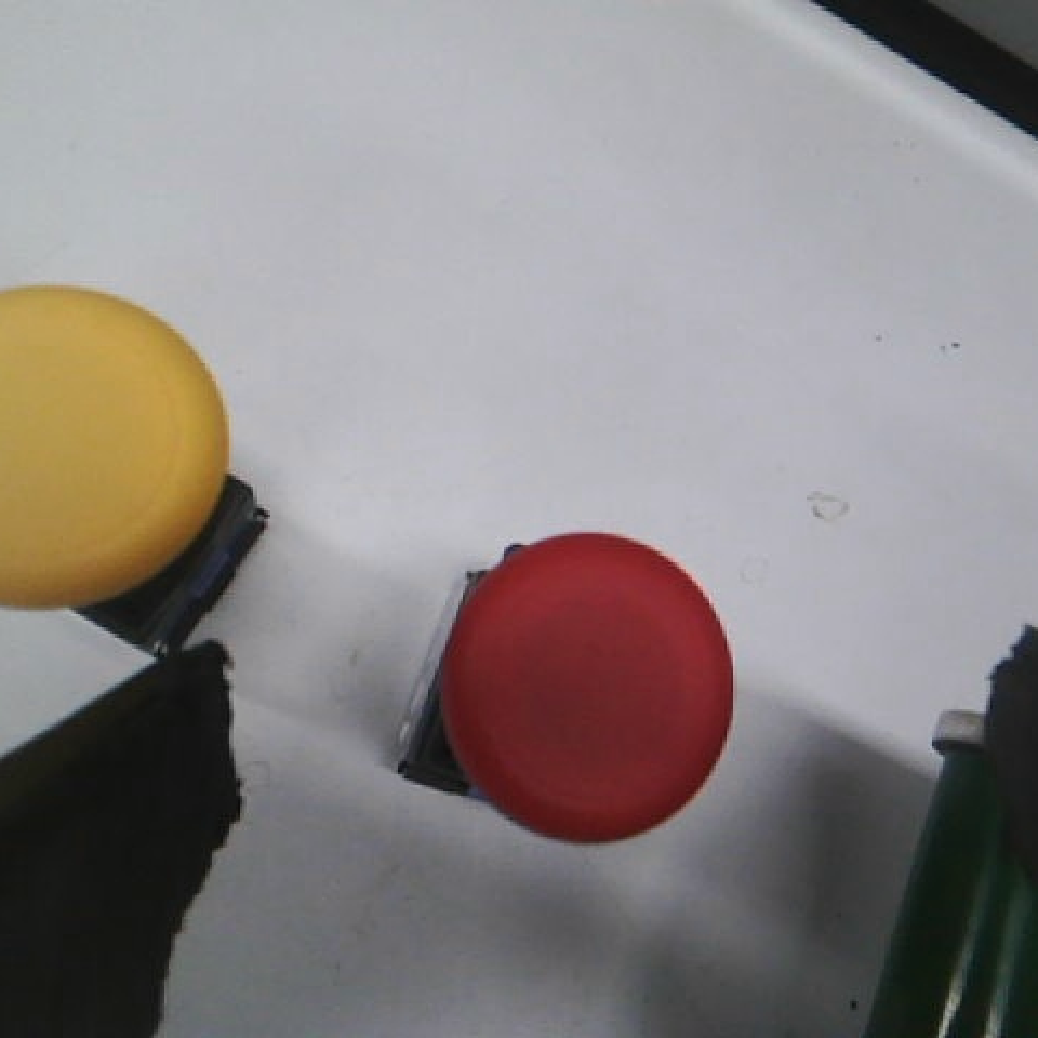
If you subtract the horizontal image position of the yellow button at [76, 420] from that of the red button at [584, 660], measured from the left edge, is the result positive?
Yes
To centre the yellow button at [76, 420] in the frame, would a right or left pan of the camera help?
Left
